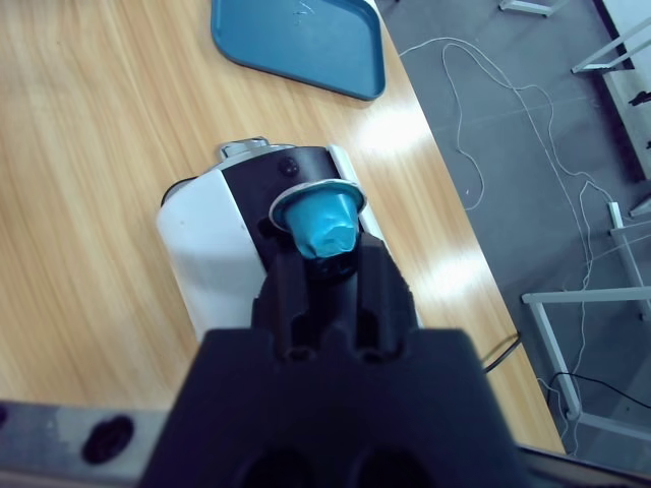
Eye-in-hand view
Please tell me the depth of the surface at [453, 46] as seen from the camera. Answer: 72.8 in.
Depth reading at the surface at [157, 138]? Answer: 12.1 in.
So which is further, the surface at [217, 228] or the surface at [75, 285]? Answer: The surface at [75, 285].
